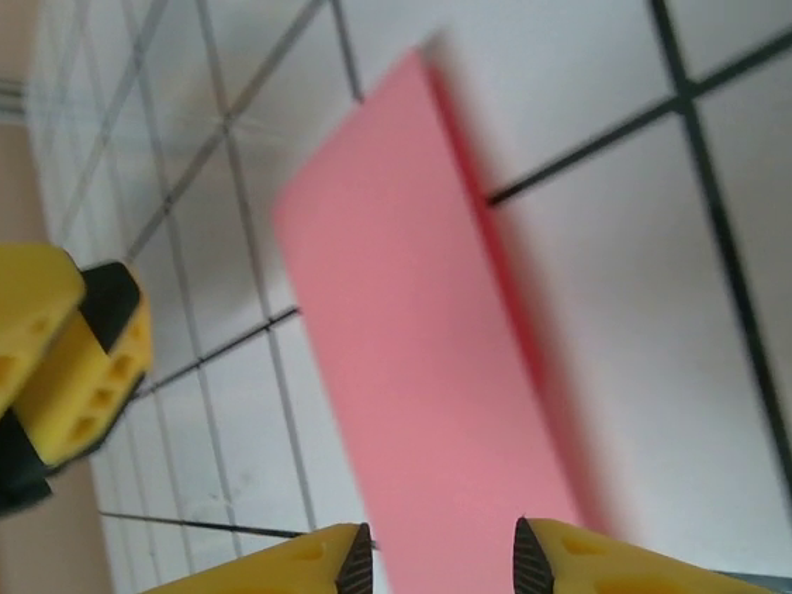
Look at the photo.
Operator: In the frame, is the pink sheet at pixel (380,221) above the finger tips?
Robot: Yes.
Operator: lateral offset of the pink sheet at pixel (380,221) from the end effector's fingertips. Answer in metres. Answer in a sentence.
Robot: The lateral shift required before the jaws line up with the pink sheet at pixel (380,221) is 0.020 m to the left.
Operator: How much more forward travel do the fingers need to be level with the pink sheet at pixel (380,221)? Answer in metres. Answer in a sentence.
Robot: Looking down the gripper's axis, the fingertips are behind the pink sheet at pixel (380,221) by 0.119 m.
